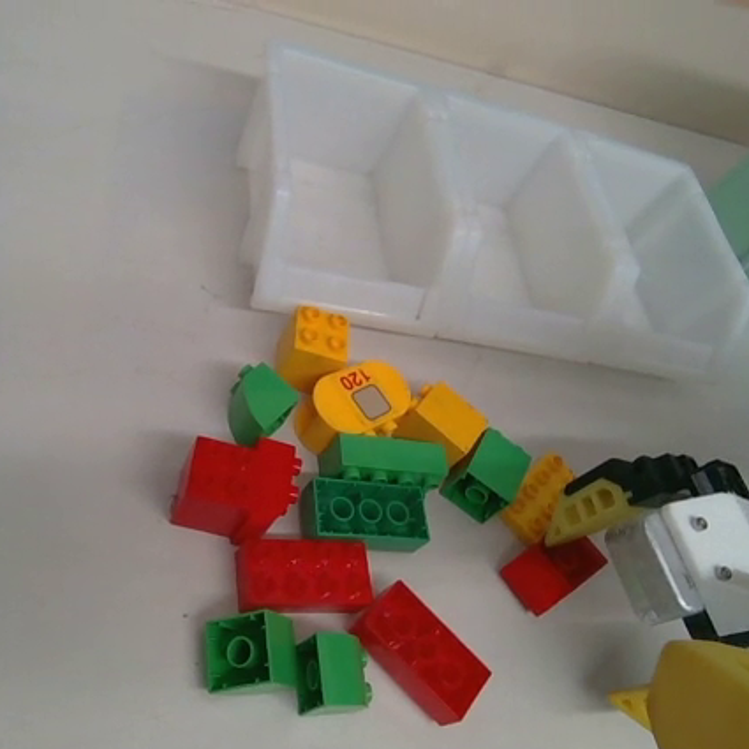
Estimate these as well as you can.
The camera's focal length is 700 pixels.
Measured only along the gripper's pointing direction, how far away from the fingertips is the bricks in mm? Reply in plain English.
Roughly 240 mm ahead of the tips.
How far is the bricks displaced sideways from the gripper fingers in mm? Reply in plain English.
About 36 mm to the right, I think.
